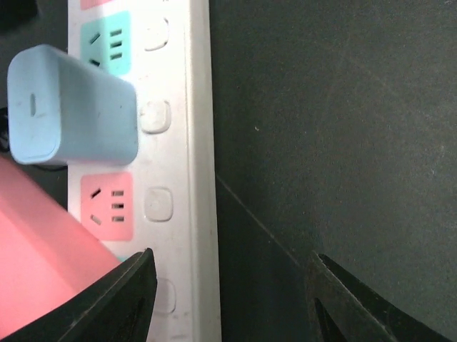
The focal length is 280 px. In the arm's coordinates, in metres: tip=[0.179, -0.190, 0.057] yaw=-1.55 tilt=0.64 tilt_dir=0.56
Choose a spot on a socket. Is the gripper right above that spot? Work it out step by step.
Socket: pixel (107, 196)
Where the gripper would land: (267, 246)
Error right in the image ≈ -0.074 m
Error up in the image ≈ 0.025 m
Image right, in the arm's axes = (cos(yaw), sin(yaw)) = (cos(-1.55), sin(-1.55)) = (0.021, -1.000)
Image up, in the arm's axes = (-sin(yaw), cos(yaw)) = (1.000, 0.021)
Move = error right * image right + error up * image up = -0.074 * (0.021, -1.000) + 0.025 * (1.000, 0.021) = (0.023, 0.075) m
Goal = tip + move = (0.179, -0.190) + (0.023, 0.075) = (0.202, -0.115) m
Distance to move = sqrt(0.023^2 + 0.075^2) = 0.078 m
Lined up (within 0.02 m)? 0.078 >= 0.02, so no
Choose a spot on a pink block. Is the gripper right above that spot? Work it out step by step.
Pink block: pixel (51, 258)
Where the gripper would land: (267, 246)
Error right in the image ≈ -0.074 m
Error up in the image ≈ 0.000 m
Image right, in the arm's axes = (cos(yaw), sin(yaw)) = (cos(-1.55), sin(-1.55)) = (0.021, -1.000)
Image up, in the arm's axes = (-sin(yaw), cos(yaw)) = (1.000, 0.021)
Move = error right * image right + error up * image up = -0.074 * (0.021, -1.000) + 0.000 * (1.000, 0.021) = (-0.002, 0.074) m
Goal = tip + move = (0.179, -0.190) + (-0.002, 0.074) = (0.177, -0.116) m
Distance to move = sqrt((-0.002)^2 + 0.074^2) = 0.074 m
Lined up (within 0.02 m)? 0.074 >= 0.02, so no
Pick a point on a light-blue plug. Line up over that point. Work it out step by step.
Light-blue plug: pixel (72, 110)
Where the gripper would land: (267, 246)
Error right in the image ≈ -0.056 m
Error up in the image ≈ 0.056 m
Image right, in the arm's axes = (cos(yaw), sin(yaw)) = (cos(-1.55), sin(-1.55)) = (0.021, -1.000)
Image up, in the arm's axes = (-sin(yaw), cos(yaw)) = (1.000, 0.021)
Move = error right * image right + error up * image up = -0.056 * (0.021, -1.000) + 0.056 * (1.000, 0.021) = (0.055, 0.057) m
Goal = tip + move = (0.179, -0.190) + (0.055, 0.057) = (0.234, -0.133) m
Distance to move = sqrt(0.055^2 + 0.057^2) = 0.079 m
Lined up already (within 0.02 m)? 0.079 >= 0.02, so no
